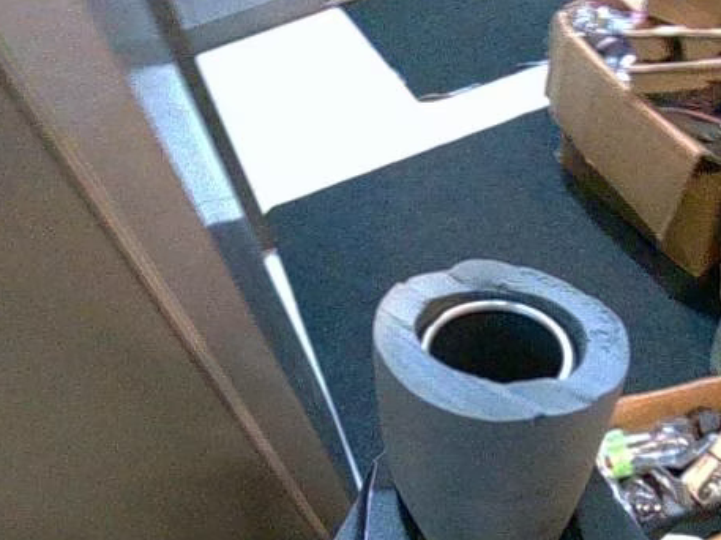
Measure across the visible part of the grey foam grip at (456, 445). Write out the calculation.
True size ≈ 2.4 cm
Edges: (381, 418), (581, 490)
Apparent size = √((581 − 381)² + (490 − 418)²) = 213 px
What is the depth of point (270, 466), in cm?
69.3
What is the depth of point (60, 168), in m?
0.40
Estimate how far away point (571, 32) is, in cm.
123.9
